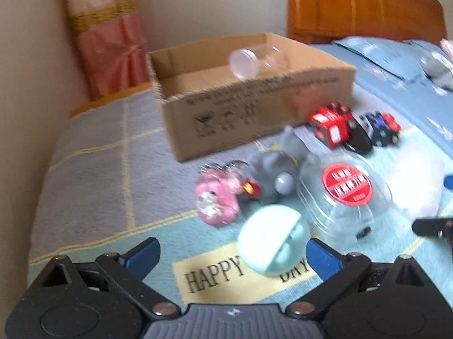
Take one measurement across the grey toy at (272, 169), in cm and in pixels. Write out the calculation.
Physical size: about 4.0 cm
Endpoints: (258, 153), (293, 191)
Apparent size = sqrt((293 - 258)^2 + (191 - 153)^2) = 52 px
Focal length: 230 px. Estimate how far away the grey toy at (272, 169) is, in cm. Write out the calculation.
Distance from the camera = focal length * physical size / apparent size = 230 * 4.0 / 52 = 17.7 cm
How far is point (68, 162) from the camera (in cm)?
26.6
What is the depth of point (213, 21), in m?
0.896
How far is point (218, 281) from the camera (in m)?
0.165
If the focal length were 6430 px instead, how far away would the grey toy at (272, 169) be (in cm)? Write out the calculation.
Distance from the camera = focal length * physical size / apparent size = 6430 * 4.0 / 52 = 494.6 cm
